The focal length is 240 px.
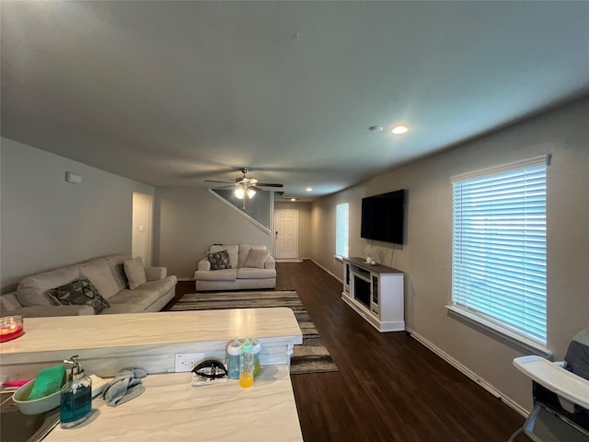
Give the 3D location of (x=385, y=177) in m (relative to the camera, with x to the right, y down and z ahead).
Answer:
(1.59, -0.76, 4.12)

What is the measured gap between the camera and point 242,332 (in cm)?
111

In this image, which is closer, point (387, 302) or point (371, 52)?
point (371, 52)

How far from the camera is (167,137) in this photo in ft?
7.93

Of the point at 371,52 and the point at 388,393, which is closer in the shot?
the point at 371,52

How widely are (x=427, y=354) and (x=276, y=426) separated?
2780 millimetres

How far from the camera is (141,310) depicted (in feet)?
10.3

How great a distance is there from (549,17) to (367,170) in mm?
2921

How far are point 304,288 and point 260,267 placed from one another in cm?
112

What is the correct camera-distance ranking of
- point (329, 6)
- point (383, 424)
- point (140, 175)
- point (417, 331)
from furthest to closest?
point (140, 175), point (417, 331), point (383, 424), point (329, 6)

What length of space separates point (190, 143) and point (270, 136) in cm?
92

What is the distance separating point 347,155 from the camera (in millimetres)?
2984

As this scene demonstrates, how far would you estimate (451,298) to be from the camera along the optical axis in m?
2.67

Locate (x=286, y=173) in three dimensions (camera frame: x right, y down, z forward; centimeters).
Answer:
(-14, -84, 416)

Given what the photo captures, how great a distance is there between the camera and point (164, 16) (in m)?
1.00

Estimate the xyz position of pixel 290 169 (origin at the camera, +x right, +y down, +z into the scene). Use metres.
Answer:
(-0.07, -0.84, 3.88)

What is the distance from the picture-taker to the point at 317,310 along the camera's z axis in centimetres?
415

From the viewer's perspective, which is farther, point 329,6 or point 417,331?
point 417,331

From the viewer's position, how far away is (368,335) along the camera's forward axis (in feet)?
10.7

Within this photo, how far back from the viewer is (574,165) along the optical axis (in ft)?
5.38

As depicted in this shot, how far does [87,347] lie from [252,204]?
18.0 ft

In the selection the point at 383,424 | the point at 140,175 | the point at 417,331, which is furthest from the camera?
the point at 140,175

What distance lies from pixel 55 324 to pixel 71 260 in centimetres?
295
